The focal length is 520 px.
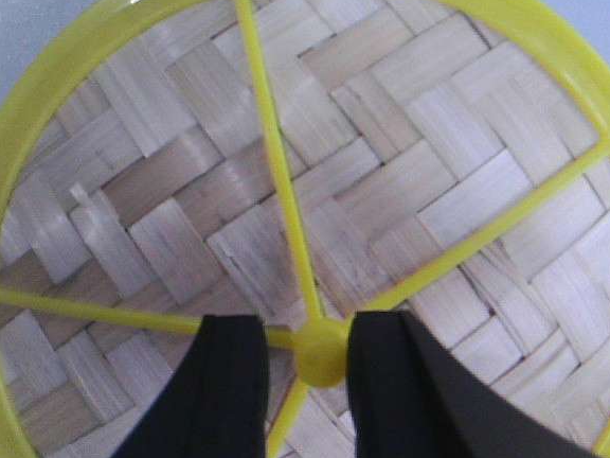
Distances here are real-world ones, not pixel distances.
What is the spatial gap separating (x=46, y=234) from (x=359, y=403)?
0.100m

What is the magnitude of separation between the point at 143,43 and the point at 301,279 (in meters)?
0.077

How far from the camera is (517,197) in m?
0.142

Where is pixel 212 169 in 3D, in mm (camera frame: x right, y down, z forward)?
(-24, -16, 137)

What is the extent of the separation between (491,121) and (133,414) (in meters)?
0.127

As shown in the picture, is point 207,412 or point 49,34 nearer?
point 207,412

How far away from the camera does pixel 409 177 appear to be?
13.8 centimetres

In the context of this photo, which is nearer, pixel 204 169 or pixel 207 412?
pixel 207 412

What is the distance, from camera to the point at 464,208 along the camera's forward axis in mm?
139

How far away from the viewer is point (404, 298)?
137 mm

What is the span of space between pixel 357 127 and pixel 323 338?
55 millimetres

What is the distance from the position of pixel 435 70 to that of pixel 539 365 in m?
0.087

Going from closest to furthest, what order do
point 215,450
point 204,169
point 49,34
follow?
1. point 215,450
2. point 204,169
3. point 49,34

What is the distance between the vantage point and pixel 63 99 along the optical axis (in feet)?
0.470

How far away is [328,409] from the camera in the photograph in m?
0.142

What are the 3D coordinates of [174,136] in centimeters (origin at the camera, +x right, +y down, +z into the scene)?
(-3.5, -2.5, 13.8)

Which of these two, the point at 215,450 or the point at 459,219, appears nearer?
the point at 215,450

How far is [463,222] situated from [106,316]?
99 mm

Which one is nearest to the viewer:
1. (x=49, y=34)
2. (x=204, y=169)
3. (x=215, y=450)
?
(x=215, y=450)

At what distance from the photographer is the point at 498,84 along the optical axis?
143 millimetres

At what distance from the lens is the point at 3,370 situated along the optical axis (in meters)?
0.151

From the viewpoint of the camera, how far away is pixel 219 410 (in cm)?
8.3

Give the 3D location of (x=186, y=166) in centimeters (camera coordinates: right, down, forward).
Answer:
(-3.1, -1.6, 13.8)
